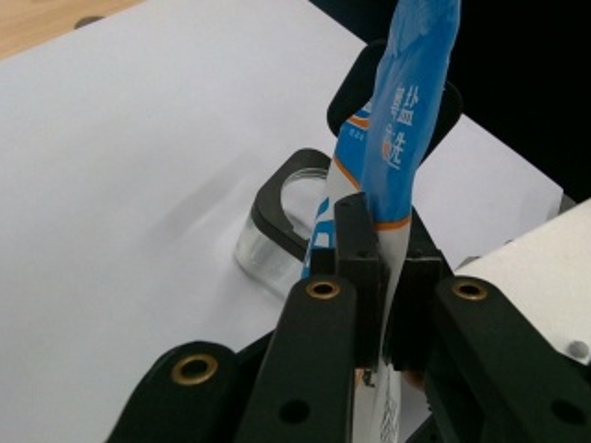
> Relative to the camera, is the spot at [554, 224] farther off than the spot at [241, 192]? Return JSON.
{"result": false}
> Is the distance from the camera to the spot at [562, 264] smaller than the distance from the camera to the spot at [74, 298]? Return JSON.
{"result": true}
> Find the depth of the spot at [253, 63]. In inches, please. Return JSON.
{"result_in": 16.8}
> Distance of the spot at [453, 416] from camera < 4 inches? Return JSON.
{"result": true}
> Work out how far the spot at [329, 366] is from the spot at [554, 224]. In inches, please. Return JSON.
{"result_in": 4.9}
> Where along the depth axis is the spot at [329, 366], counting from the camera (inches)? Return JSON.
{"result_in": 2.2}
> Taking depth into account, what's the distance between the spot at [562, 264] and the spot at [253, 63] (inches)? Return JSON.
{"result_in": 14.6}
